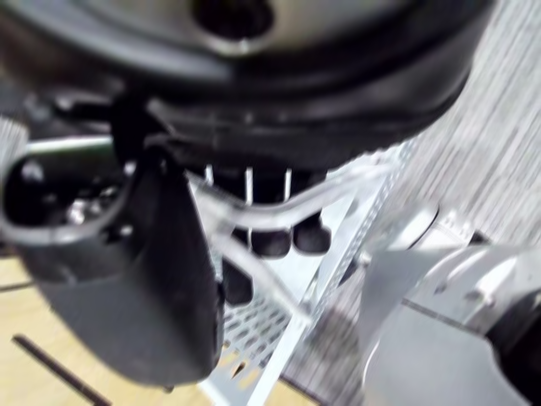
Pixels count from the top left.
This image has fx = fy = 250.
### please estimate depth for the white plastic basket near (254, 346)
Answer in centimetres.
Around 34.8 cm.

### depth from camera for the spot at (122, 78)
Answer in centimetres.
Approximately 4.4 cm.

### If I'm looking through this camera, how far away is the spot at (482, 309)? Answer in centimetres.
It's about 12.0 cm away.

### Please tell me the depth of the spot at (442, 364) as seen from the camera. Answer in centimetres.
Somewhere near 11.7 cm.

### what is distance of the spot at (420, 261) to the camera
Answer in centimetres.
I'd say 17.7 cm.

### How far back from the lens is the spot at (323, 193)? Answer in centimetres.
10.3 cm or so.

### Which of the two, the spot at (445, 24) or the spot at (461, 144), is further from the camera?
The spot at (461, 144) sits farther back.

